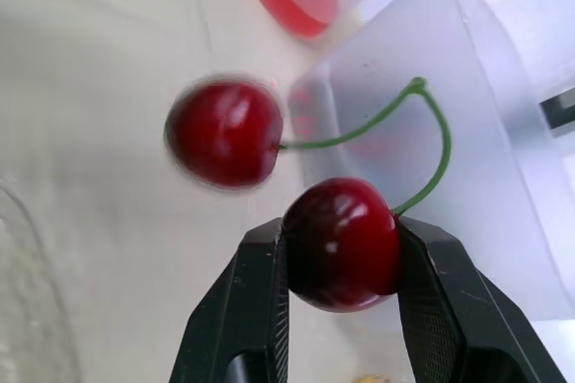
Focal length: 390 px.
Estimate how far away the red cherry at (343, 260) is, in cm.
8.9
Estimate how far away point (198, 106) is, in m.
0.095
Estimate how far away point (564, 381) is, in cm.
5.6
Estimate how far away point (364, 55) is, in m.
0.408
